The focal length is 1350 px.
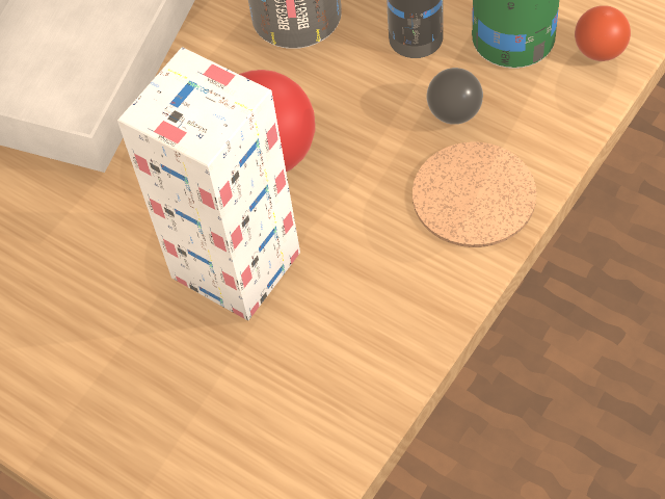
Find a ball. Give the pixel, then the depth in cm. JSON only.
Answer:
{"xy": [454, 96], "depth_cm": 100.2}

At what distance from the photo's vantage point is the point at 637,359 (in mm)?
1865

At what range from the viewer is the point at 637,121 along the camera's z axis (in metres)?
2.08

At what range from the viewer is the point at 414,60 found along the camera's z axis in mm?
1071

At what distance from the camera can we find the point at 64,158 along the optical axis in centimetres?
103.9

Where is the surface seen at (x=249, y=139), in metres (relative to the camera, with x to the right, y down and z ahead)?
(-0.051, -0.067, 0.827)

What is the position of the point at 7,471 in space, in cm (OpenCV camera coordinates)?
(-22.3, 15.3, 92.5)

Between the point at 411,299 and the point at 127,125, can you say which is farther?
the point at 411,299

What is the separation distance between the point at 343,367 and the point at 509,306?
1.02 m

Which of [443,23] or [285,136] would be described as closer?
[285,136]

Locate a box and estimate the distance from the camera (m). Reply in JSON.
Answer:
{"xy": [213, 180], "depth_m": 0.809}

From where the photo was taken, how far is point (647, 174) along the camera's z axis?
2024 mm

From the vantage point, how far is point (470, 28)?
1.08 meters

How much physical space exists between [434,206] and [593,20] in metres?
0.19

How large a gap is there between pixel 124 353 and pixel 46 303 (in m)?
0.07

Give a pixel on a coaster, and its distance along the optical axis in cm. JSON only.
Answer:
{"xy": [474, 194], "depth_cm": 99.6}

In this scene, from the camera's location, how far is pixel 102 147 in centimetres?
102.0

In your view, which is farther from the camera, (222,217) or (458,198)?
(458,198)

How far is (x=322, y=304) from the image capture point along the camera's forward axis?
3.154ft

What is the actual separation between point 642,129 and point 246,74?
3.964 feet
